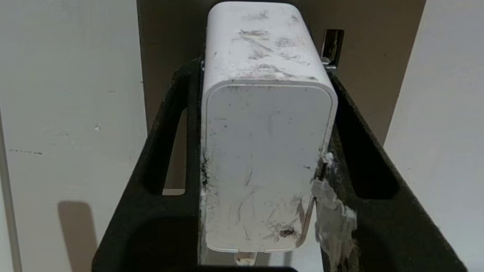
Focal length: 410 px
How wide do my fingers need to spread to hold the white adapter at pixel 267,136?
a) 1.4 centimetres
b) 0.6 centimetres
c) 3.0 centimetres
c
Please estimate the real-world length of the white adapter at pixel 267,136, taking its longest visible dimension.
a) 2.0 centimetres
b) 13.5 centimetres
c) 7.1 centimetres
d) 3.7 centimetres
c
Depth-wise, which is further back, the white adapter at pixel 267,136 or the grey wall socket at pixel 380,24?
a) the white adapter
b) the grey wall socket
b
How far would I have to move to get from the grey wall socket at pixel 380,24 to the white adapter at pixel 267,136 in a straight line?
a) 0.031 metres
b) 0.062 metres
b
